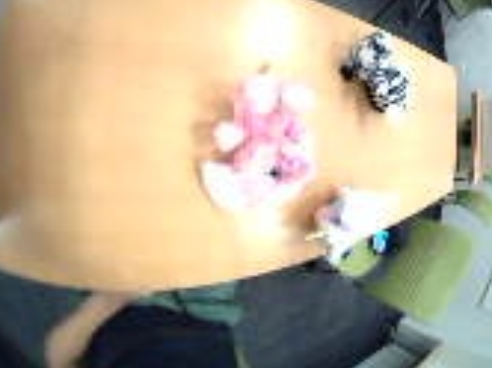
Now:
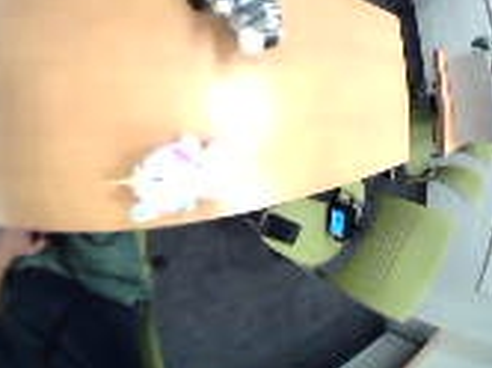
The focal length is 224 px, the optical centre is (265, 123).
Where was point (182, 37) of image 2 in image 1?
[336, 103]
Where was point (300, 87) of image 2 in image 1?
[400, 142]
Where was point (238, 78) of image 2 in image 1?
[369, 137]
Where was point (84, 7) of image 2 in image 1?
[263, 68]
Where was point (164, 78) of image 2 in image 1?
[327, 141]
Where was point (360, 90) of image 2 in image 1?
[429, 139]
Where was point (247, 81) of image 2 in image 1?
[373, 140]
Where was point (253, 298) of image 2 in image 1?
[282, 305]
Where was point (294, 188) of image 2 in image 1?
[387, 219]
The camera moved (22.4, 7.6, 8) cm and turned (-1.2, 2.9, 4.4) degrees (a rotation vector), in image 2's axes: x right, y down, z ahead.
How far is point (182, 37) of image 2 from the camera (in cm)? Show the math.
Same point in image 1: (336, 103)
Lens distortion: too large to triangulate
Depth by eye ≈ 29.9 cm
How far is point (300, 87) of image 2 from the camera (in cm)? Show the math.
Same point in image 1: (400, 142)
Lens distortion: too large to triangulate
Depth by eye ≈ 40.3 cm
